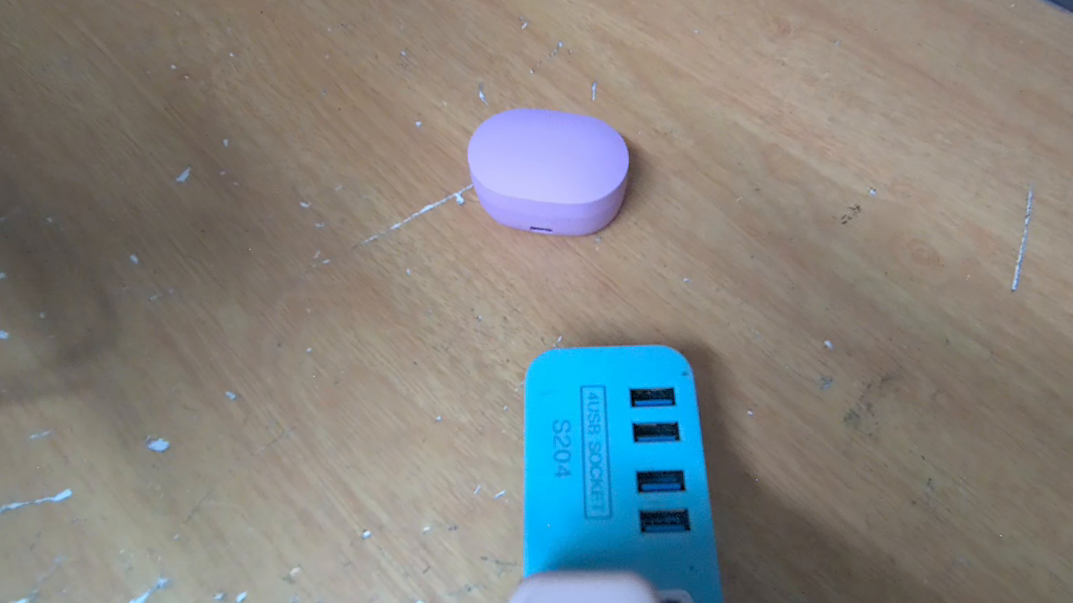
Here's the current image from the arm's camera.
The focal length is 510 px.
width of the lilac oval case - 5.7 centimeters.
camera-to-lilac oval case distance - 18.6 centimeters.
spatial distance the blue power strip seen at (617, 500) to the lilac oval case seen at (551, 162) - 11.5 centimeters.
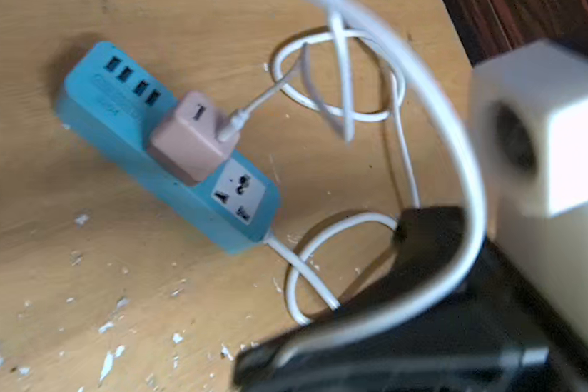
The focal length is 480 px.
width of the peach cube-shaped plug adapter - 4.7 centimeters.
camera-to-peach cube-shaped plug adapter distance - 27.7 centimeters.
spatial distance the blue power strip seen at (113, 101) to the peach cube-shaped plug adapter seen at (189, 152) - 6.0 centimeters.
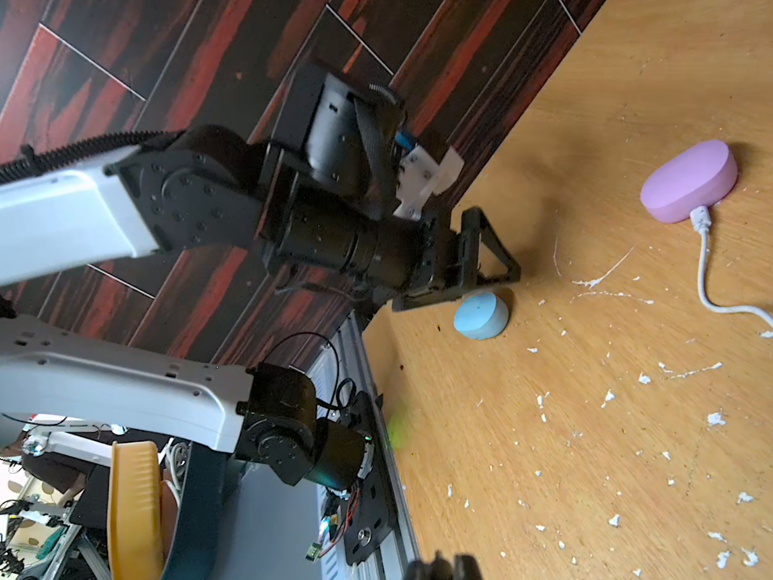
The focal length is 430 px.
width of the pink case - 4.0 centimeters.
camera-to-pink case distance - 29.2 centimeters.
